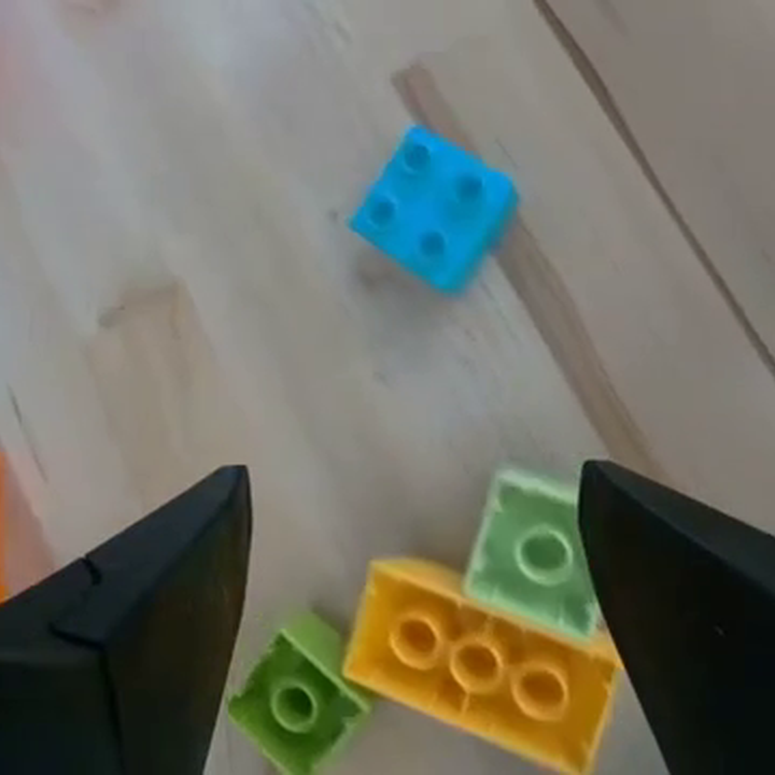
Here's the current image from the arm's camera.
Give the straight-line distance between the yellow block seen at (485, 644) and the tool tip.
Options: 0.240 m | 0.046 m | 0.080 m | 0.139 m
0.080 m
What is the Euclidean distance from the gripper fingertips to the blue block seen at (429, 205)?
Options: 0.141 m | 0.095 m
0.095 m
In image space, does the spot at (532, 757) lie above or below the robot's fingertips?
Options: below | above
below
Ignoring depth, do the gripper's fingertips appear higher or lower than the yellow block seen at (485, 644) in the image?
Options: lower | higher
higher
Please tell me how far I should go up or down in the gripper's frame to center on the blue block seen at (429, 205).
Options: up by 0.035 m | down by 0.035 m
up by 0.035 m
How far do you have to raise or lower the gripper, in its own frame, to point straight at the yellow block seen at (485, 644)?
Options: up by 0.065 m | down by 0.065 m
down by 0.065 m
